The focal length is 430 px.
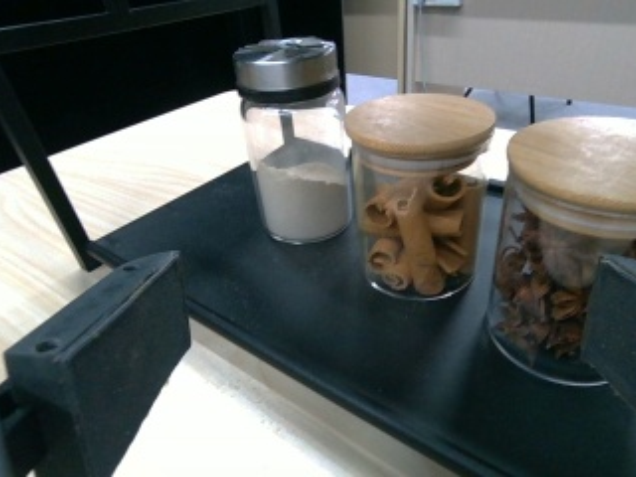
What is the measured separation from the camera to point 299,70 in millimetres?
209

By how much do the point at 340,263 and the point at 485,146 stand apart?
10.7cm

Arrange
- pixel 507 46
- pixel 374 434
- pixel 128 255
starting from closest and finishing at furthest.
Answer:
pixel 374 434, pixel 128 255, pixel 507 46

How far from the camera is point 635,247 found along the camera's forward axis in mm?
128

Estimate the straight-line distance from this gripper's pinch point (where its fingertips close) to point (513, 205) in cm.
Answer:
6.9

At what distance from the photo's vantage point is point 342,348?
0.200 meters

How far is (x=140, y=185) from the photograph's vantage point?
1.249 feet

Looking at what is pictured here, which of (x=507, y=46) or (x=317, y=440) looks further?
(x=507, y=46)

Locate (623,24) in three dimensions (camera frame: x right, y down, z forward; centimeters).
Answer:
(90.8, -63.6, 122.6)

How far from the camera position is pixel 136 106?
3.346 ft

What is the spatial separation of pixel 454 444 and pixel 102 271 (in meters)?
0.232

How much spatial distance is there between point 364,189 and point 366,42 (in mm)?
1669

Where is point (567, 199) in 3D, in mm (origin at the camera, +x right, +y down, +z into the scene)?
(76, -12, 127)

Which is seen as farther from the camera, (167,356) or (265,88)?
(265,88)

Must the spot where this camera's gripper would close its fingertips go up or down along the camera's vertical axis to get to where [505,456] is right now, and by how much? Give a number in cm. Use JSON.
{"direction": "down", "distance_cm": 6.9}

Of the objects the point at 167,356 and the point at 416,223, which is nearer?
the point at 167,356

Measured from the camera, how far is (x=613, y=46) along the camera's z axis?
126.4cm

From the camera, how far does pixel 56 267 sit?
0.290 m

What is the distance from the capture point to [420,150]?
168 millimetres

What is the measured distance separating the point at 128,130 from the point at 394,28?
1.359 m

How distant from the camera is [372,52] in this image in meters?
1.693

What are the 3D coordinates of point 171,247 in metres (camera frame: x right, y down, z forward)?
(-0.091, 0.006, 0.275)

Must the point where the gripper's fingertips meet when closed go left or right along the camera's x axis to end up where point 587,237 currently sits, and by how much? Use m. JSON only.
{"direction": "right", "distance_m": 0.070}

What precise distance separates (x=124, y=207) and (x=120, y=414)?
1.020 feet

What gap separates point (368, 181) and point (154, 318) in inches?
5.16

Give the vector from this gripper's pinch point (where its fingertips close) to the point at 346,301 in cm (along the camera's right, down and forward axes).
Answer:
(0.0, 2.4, 11.4)

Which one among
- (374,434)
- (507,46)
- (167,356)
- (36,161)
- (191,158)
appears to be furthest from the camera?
(507,46)
